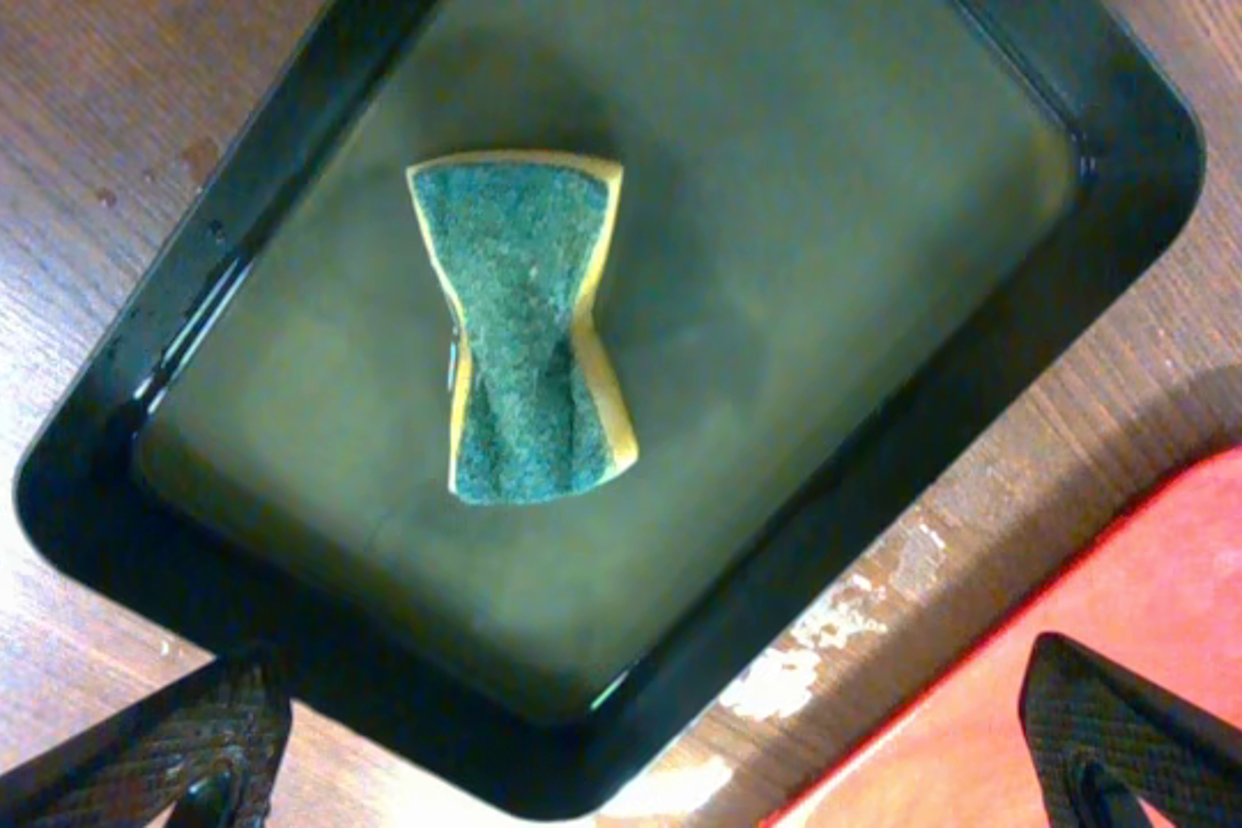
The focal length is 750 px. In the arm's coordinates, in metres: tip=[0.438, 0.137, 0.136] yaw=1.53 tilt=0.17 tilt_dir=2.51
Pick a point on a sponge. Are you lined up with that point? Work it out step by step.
Sponge: at (516, 208)
Going straight down, the gripper lands at: (615, 410)
Offset right in the image ≈ -0.024 m
Offset up in the image ≈ 0.054 m
Image right, in the arm's axes = (cos(yaw), sin(yaw)) = (cos(1.53), sin(1.53)) = (0.041, 0.999)
Image up, in the arm's axes = (-sin(yaw), cos(yaw)) = (-0.999, 0.041)
Move = offset right × image right + offset up × image up = -0.024 × (0.041, 0.999) + 0.054 × (-0.999, 0.041) = (-0.055, -0.022) m
Goal = tip + move = (0.438, 0.137) + (-0.055, -0.022) = (0.383, 0.115) m
Length of the move = √((-0.055)² + (-0.022)²) = 0.059 m
Lined up (within 0.02 m)? 0.059 ≥ 0.02, so no
